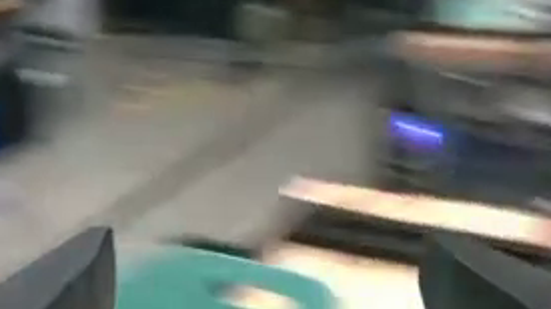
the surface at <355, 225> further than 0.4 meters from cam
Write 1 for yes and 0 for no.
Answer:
1
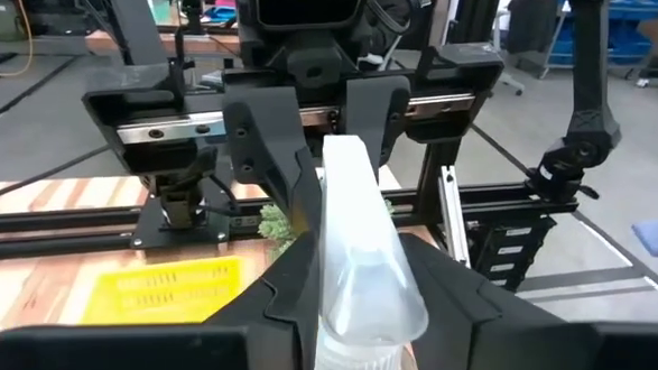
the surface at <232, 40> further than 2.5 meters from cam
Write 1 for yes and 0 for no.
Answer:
0
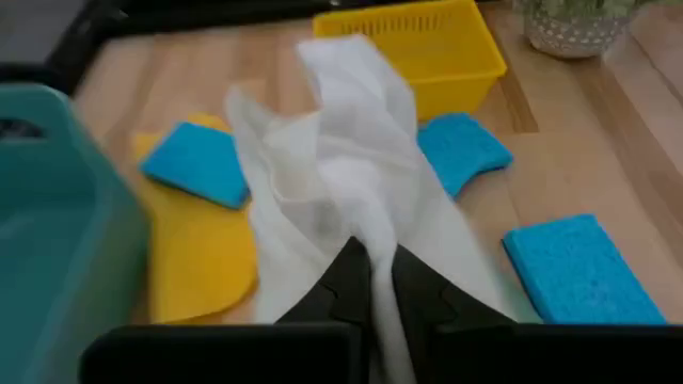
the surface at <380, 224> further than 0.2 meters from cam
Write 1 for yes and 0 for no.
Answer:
0
